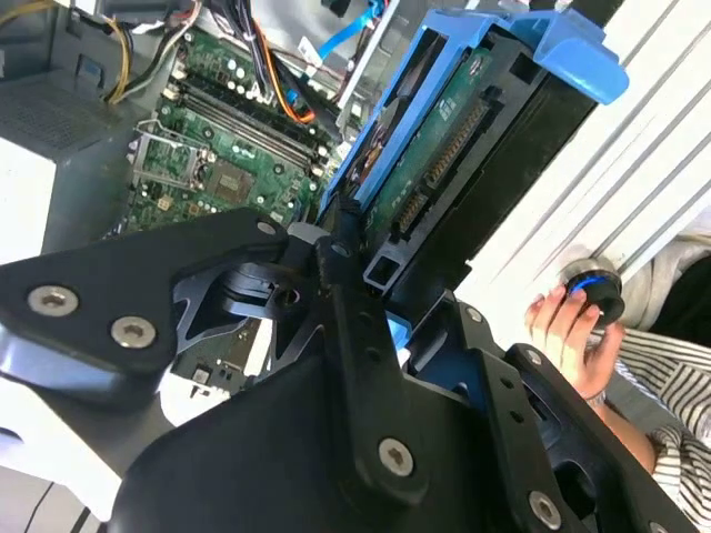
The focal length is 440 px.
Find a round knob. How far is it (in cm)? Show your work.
Pixel: (593, 277)
Edge pixels: (573, 262), (621, 315)
Size in the image = √((621 - 573)² + (315 - 262)²) = 72 px
Actual size ≈ 7.4 cm
Depth = focal length × actual size / size in the image = 440 × 7.4 / 72 = 45.2 cm
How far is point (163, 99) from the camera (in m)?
0.413
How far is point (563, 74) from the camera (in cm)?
9.5
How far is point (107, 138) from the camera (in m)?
0.361
